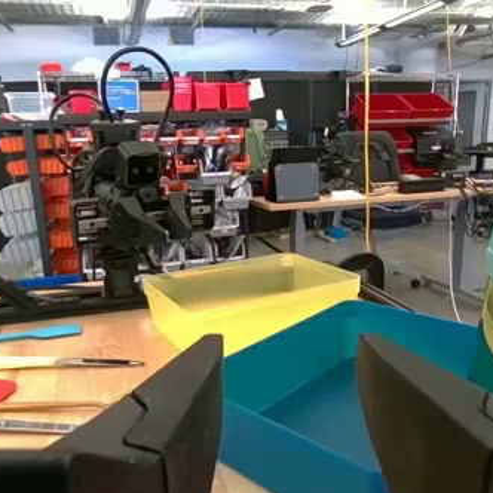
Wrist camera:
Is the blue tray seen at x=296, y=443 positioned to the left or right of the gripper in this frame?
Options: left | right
right
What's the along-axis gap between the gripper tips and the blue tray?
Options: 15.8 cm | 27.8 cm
15.8 cm
